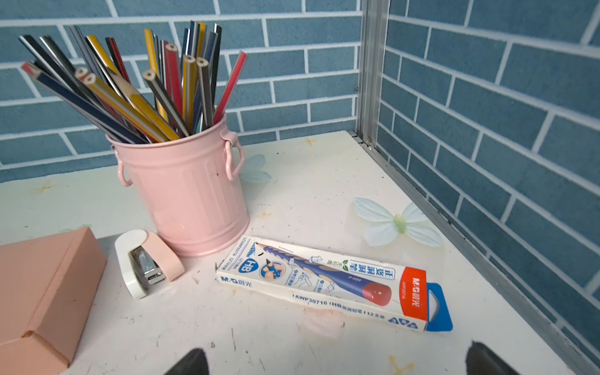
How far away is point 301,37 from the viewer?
0.454 meters

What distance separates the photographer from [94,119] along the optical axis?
0.749 ft

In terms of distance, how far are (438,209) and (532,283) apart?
0.503 ft

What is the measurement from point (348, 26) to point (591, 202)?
40.9 cm

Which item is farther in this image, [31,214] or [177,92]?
[31,214]

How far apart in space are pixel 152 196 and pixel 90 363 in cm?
12.3

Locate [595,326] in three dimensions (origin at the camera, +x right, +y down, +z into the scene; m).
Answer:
(0.258, 0.113, 0.192)

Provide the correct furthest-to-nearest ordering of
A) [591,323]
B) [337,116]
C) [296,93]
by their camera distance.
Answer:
[337,116]
[296,93]
[591,323]

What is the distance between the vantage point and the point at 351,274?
0.229 meters

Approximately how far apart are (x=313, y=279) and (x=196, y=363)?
0.151 metres

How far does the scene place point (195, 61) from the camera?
7.59 inches

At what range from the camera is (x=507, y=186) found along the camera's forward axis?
0.852 ft

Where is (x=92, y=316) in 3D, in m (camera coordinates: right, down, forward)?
(-0.173, 0.103, 0.241)

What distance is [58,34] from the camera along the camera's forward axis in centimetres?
39.5

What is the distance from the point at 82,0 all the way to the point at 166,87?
0.952ft

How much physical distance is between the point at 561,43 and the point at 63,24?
54.4 centimetres

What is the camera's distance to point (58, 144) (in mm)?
458

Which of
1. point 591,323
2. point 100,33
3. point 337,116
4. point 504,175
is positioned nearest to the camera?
point 591,323

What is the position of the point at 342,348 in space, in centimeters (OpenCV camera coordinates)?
(3.3, 11.6, 19.3)

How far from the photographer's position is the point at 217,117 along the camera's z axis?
9.84 inches

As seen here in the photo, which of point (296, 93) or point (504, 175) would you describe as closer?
point (504, 175)

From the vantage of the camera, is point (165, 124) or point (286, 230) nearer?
point (165, 124)

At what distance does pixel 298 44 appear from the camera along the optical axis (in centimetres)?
45.8
